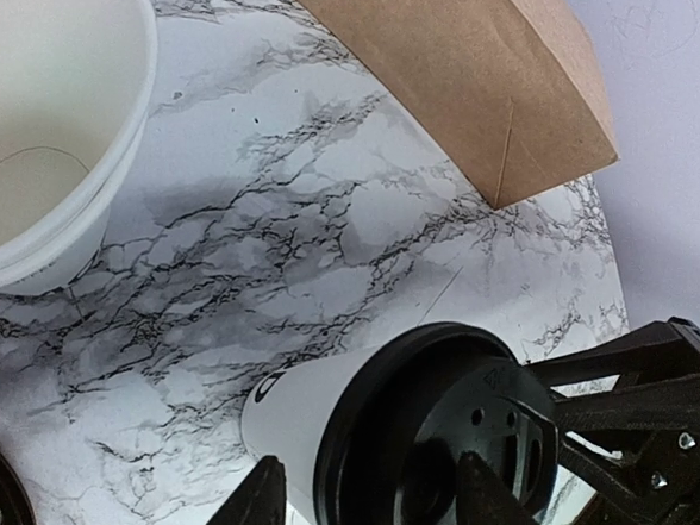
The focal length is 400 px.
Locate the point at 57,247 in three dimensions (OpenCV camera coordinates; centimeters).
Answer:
(-5.8, -0.3, 6.6)

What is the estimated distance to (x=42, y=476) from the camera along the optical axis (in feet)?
0.415

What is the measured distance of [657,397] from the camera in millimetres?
106

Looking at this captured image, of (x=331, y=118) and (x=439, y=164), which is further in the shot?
(x=439, y=164)

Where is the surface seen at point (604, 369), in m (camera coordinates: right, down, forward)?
(0.104, 0.044, 0.139)

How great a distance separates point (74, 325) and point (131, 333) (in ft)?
0.092

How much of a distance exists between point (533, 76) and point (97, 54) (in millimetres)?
242

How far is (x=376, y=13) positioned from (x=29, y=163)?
0.231 m

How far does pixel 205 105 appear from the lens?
0.207m

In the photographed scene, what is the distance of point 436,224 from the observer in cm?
28.3

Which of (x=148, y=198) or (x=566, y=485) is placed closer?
(x=148, y=198)

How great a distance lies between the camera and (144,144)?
185 millimetres

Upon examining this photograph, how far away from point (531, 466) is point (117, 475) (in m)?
0.172

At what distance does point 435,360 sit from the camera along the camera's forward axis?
10.5cm

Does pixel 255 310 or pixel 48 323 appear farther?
pixel 255 310

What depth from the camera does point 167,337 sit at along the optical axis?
0.572 feet

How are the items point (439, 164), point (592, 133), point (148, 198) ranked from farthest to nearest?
point (439, 164) → point (592, 133) → point (148, 198)

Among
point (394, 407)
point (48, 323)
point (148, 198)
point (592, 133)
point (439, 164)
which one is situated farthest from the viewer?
point (439, 164)

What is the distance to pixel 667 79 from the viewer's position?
407 mm

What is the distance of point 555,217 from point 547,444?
334 mm

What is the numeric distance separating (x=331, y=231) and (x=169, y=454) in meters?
0.150

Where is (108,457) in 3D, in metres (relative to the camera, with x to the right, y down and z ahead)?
(-0.110, 0.088, 0.146)

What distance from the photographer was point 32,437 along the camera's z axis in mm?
129
